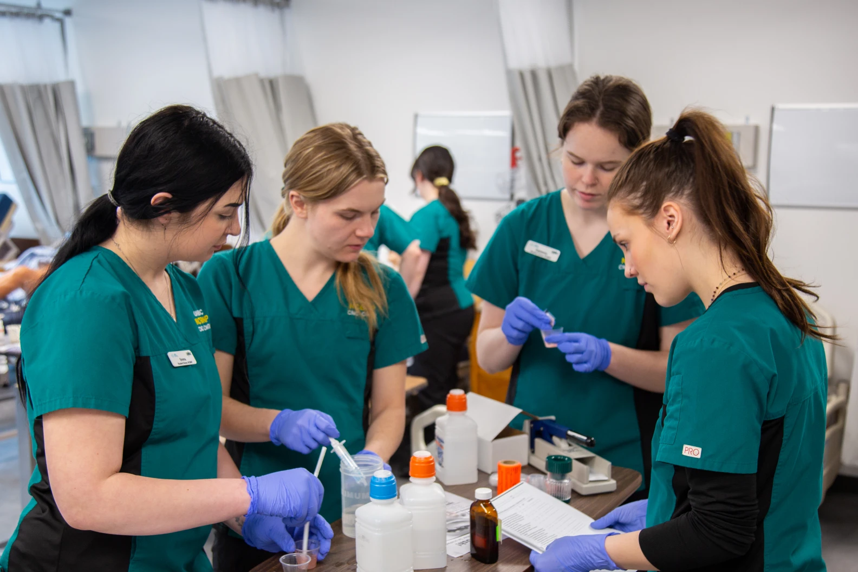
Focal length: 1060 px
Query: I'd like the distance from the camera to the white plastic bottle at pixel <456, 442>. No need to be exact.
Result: 7 ft
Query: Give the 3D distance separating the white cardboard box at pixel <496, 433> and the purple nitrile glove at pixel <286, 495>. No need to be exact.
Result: 2 ft
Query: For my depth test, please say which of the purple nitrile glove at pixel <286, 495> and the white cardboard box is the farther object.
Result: the white cardboard box
